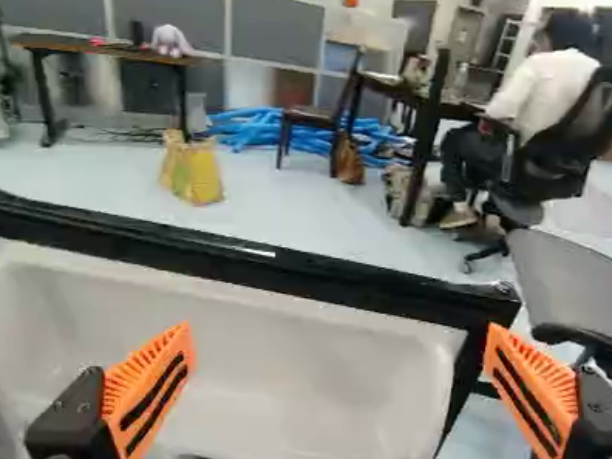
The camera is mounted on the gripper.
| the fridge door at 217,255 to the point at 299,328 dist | 3 in |
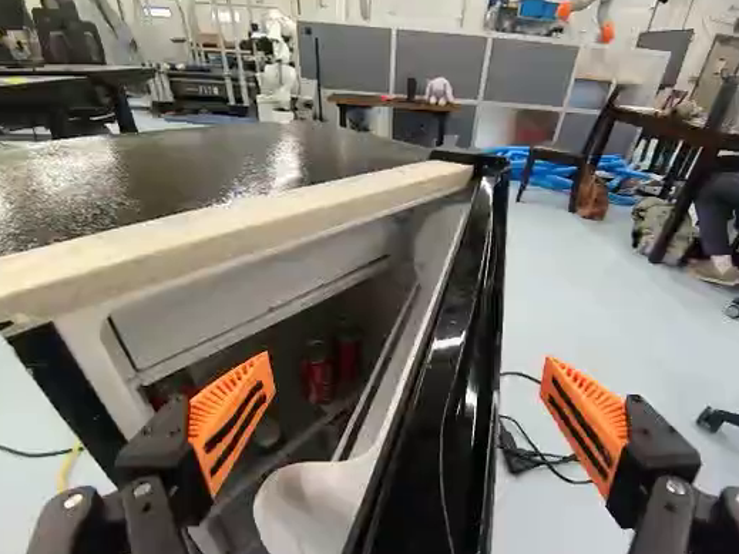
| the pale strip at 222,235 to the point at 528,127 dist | 154 in |
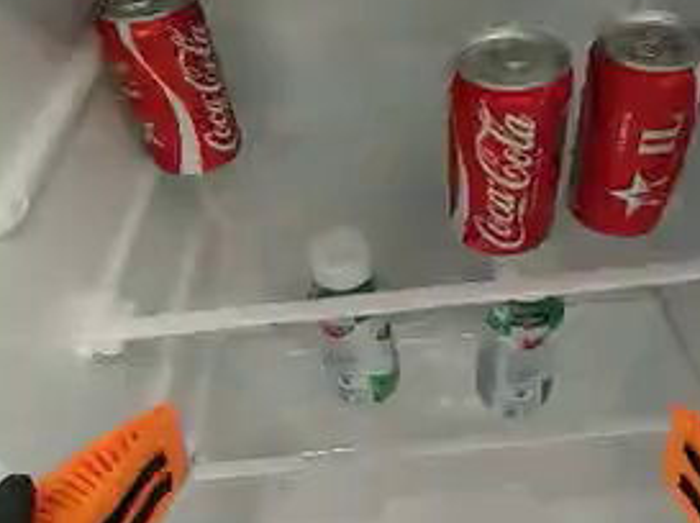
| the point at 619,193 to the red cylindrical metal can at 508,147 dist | 3 in |
